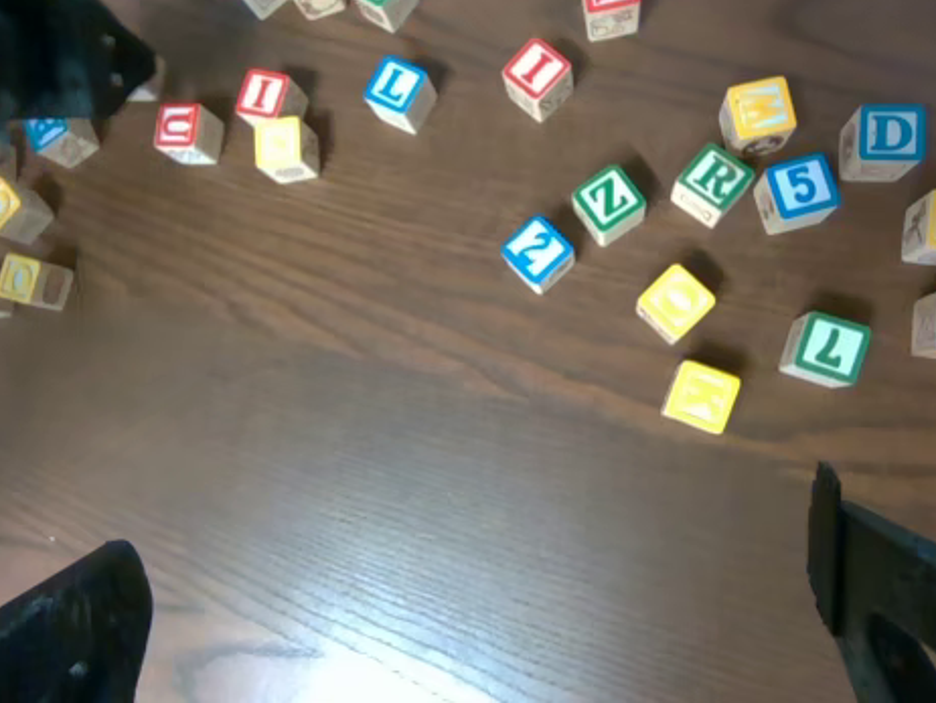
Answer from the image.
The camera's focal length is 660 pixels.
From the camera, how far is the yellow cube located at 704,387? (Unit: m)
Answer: 0.34 metres
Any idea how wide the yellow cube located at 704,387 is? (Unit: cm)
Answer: 3 centimetres
